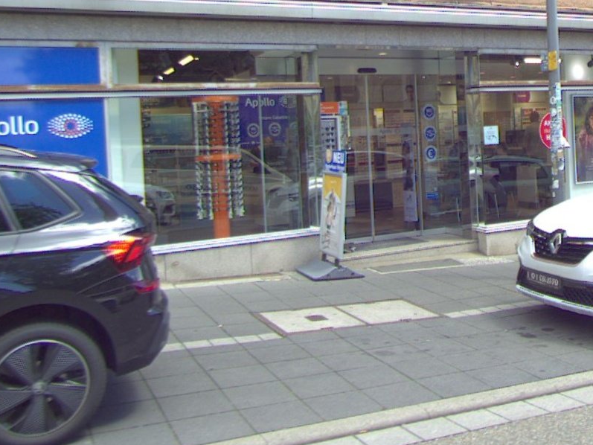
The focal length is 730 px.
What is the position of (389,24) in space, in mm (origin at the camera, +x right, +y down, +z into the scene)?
(1211, -2481, 9343)

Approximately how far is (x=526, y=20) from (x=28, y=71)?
637 cm

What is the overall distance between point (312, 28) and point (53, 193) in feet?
17.9

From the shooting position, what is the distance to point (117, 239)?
4246mm

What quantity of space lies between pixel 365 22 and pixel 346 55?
1.17 m

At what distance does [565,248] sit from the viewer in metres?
6.00

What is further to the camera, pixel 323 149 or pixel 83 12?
pixel 323 149

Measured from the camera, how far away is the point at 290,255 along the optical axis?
30.2ft

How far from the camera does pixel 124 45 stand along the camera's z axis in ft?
29.1

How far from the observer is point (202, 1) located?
8314mm

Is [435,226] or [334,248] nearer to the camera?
[334,248]

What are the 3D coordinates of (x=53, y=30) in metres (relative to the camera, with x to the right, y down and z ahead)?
(-2.49, -1.95, 8.08)

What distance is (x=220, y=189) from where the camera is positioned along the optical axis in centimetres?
969

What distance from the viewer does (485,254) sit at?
381 inches

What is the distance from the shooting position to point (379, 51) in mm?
10557

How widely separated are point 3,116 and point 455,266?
17.0 feet

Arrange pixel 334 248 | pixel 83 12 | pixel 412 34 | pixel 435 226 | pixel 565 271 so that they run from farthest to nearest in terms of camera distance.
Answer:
1. pixel 435 226
2. pixel 412 34
3. pixel 334 248
4. pixel 83 12
5. pixel 565 271

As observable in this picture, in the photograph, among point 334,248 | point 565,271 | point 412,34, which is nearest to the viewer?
point 565,271

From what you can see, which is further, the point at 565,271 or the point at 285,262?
the point at 285,262

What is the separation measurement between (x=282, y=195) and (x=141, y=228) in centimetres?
868

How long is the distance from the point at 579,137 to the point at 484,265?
3.83 metres

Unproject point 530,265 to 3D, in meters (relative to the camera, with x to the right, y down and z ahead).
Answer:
(2.03, 0.37, 6.17)

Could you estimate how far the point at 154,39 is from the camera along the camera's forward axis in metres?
8.40
